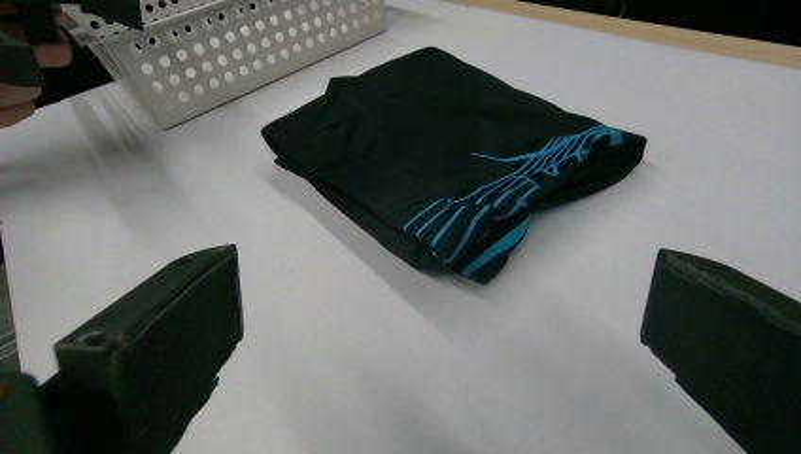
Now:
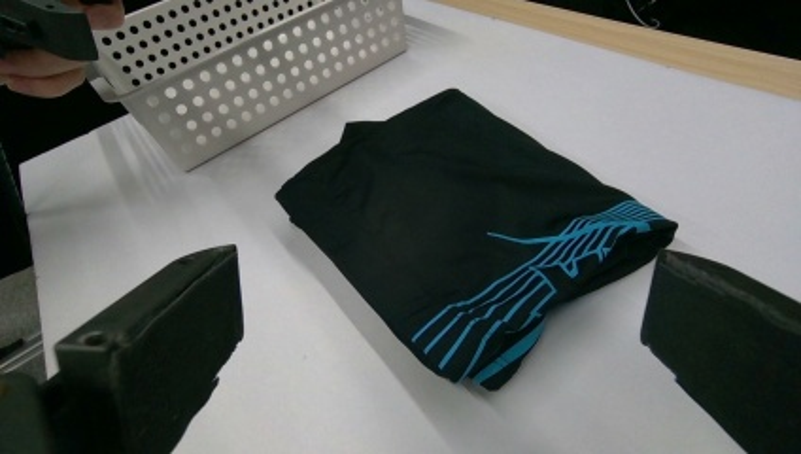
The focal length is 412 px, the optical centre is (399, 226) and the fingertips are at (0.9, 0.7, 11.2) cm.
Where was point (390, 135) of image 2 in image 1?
[374, 81]
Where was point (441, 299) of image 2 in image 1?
[431, 197]
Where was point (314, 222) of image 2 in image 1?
[303, 149]
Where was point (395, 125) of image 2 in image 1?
[378, 74]
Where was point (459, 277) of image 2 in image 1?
[446, 184]
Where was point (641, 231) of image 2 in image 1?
[614, 143]
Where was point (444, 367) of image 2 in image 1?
[436, 244]
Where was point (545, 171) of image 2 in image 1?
[520, 106]
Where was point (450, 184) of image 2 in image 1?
[433, 118]
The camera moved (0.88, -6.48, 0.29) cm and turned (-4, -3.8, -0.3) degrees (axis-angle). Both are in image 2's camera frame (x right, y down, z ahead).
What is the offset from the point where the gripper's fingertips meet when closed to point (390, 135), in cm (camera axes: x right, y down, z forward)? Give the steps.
Match in image 1: (374, 81)
Lens distortion: small
With the camera's turn undone = (374, 81) rotated by (4, 3.8, 0.3) degrees = (402, 48)
Parallax in y = 48 - 135 = -87 px
Pixels from centre = 48 - 226 = -178 px
Depth = (focal length * move down - pixels from centre * move ahead) / parallax = (412 * (-6.48) - (-178) * 0.29) / (-87) = (-2669.76 - (-51.62)) / (-87) = -2618.14 / (-87) = 30.1 cm
Right of the camera = (x - centre x) * depth / focal length = (390 - 399) * 30.1 / 412 = -0.7 cm
Down from the camera = (y - centre y) * depth / focal length = (135 - 226) * 30.1 / 412 = -6.6 cm
Offset = (right, down, depth) - fingertips = (-0.7, -6.6, 30.1) - (0.9, 0.7, 11.2) = (-1.6, -7.3, 18.9) cm
Would the fingertips close on that exact spot? no
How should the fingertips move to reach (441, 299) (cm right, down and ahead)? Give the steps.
Match in image 1: (431, 197)
Lens distortion: small
With the camera's turn undone = (431, 197) rotated by (4, 3.8, 0.3) degrees = (459, 168)
Parallax in y = 168 - 299 = -131 px
Pixels from centre = 168 - 226 = -58 px
Depth = (focal length * move down - pixels from centre * move ahead) / parallax = (412 * (-6.48) - (-58) * 0.29) / (-131) = (-2669.76 - (-16.82)) / (-131) = -2652.94 / (-131) = 20.3 cm
Right of the camera = (x - centre x) * depth / focal length = (441 - 399) * 20.3 / 412 = 2.1 cm
Down from the camera = (y - centre y) * depth / focal length = (299 - 226) * 20.3 / 412 = 3.6 cm
Offset = (right, down, depth) - fingertips = (2.1, 3.6, 20.3) - (0.9, 0.7, 11.2) = (1.2, 2.9, 9.1) cm
Would the fingertips close on that exact spot? no
